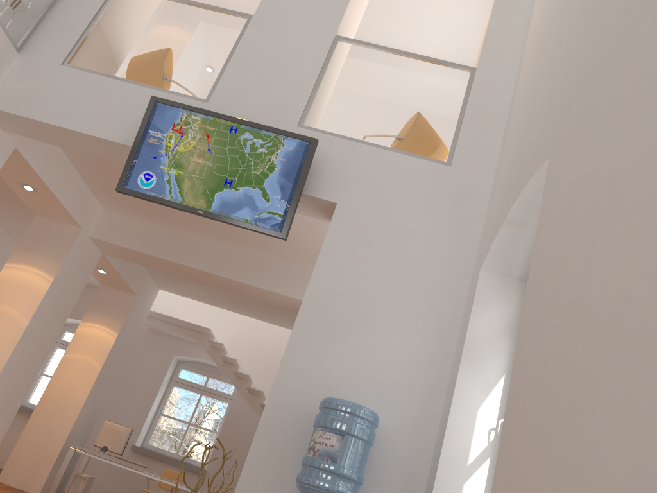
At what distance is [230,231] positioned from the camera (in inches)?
258

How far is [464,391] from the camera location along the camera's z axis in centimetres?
349

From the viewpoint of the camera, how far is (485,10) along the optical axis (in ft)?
23.6

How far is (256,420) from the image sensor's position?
9.89 m

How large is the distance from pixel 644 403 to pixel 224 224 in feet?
18.5

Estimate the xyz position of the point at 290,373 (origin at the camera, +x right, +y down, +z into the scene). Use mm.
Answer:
(-253, 858, 3833)

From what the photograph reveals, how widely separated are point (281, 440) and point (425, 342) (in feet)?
3.84

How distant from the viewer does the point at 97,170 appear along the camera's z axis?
245 inches

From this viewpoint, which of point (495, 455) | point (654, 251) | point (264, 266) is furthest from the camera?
point (264, 266)

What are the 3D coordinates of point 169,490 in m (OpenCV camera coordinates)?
(-2.50, 3.82, 8.93)

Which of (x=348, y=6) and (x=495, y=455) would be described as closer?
(x=495, y=455)

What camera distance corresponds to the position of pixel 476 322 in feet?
12.1

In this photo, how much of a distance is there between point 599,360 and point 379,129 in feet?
11.7

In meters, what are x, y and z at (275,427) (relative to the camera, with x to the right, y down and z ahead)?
(-0.34, 1.17, 3.68)

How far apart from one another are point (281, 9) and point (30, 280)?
4149 millimetres

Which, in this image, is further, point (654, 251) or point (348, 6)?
point (348, 6)

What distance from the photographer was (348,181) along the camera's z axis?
14.8 ft

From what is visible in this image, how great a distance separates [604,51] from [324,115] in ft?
9.32

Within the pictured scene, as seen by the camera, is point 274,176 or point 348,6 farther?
point 348,6

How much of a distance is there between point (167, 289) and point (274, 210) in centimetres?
576

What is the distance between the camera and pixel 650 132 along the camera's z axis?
1.50m

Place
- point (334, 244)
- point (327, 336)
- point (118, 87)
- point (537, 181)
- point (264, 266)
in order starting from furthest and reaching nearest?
1. point (264, 266)
2. point (118, 87)
3. point (334, 244)
4. point (327, 336)
5. point (537, 181)

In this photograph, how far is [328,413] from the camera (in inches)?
131
